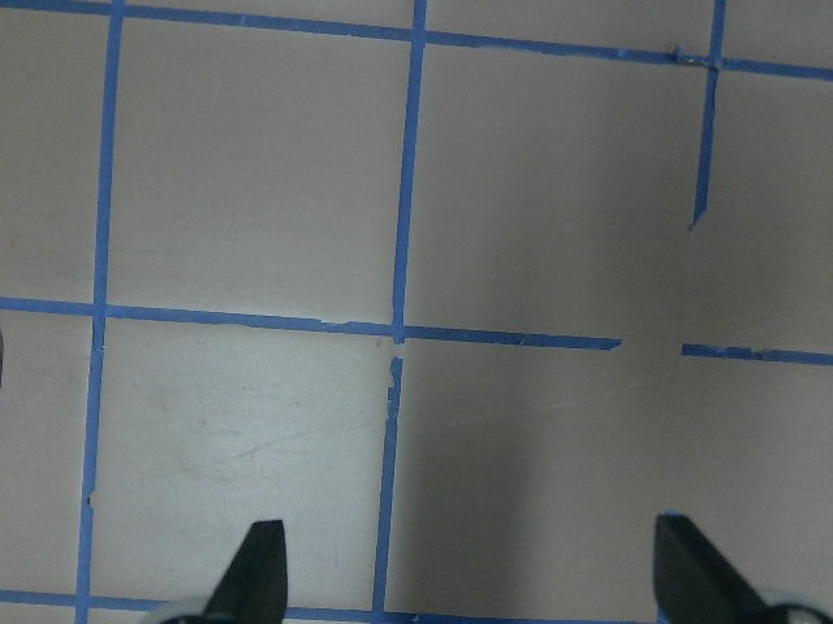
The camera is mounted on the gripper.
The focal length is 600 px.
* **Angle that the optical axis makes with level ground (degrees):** 87
